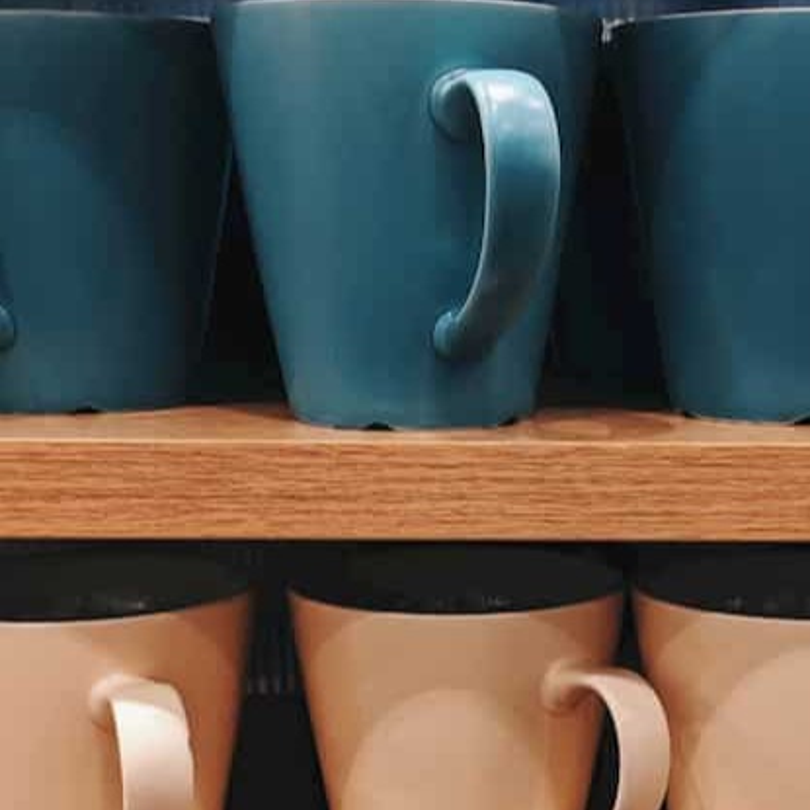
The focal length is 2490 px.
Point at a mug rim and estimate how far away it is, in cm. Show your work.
Position in the image: (389, 0)
Opposite edges: (217, 4), (596, 20)
Span in the image = √((596 - 217)² + (20 - 4)²) = 379 px
Real span ≈ 9.4 cm
Distance = focal length · real span / span in the image = 2490 · 9.4 / 379 = 61.8 cm
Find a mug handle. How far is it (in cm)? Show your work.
Position in the image: (504, 200)
Opposite edges: (481, 356), (508, 71)
Span in the image = √((508 - 481)² + (356 - 71)²) = 286 px
Real span ≈ 6.9 cm
Distance = focal length · real span / span in the image = 2490 · 6.9 / 286 = 60.1 cm
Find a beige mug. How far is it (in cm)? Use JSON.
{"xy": [79, 740], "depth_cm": 64.8}
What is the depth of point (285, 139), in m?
0.628
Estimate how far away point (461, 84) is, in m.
0.605
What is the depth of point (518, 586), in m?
0.729
